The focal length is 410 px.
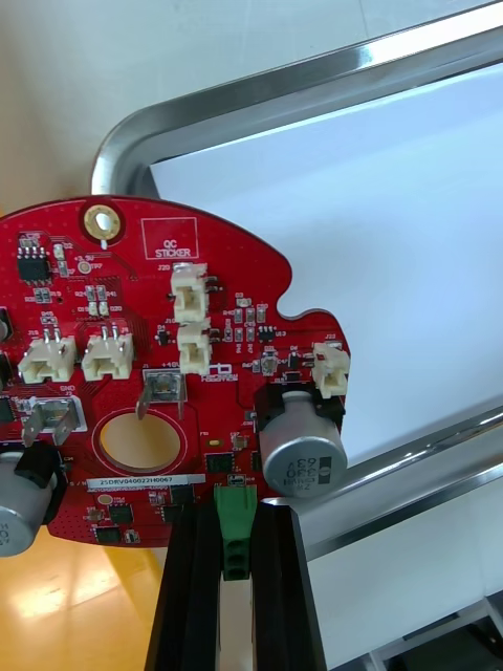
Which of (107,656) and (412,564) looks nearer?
(107,656)

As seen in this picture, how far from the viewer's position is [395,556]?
0.975ft

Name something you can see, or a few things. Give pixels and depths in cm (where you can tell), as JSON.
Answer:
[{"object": "shiny metal tray", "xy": [314, 78], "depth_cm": 18.5}, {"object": "green connector", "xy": [235, 509]}, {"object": "round red circuit board", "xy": [157, 345]}]

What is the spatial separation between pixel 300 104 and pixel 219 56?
1.91 inches

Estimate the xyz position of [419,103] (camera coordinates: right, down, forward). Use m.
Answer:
(0.098, -0.122, 0.224)

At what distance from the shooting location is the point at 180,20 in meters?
0.198

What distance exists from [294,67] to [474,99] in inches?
4.59

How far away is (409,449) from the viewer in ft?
0.896

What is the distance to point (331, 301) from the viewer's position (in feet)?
0.791

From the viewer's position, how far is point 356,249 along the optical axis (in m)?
0.236

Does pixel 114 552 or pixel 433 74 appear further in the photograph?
pixel 114 552

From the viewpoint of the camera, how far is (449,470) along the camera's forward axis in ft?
0.848

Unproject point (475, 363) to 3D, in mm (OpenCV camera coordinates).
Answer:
(153, 25, 268)

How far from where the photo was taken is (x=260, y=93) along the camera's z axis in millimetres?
183

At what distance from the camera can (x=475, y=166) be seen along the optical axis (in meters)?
0.237

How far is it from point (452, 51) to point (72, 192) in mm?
203

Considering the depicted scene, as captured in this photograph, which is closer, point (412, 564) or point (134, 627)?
point (134, 627)

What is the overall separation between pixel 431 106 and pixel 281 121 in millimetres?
88
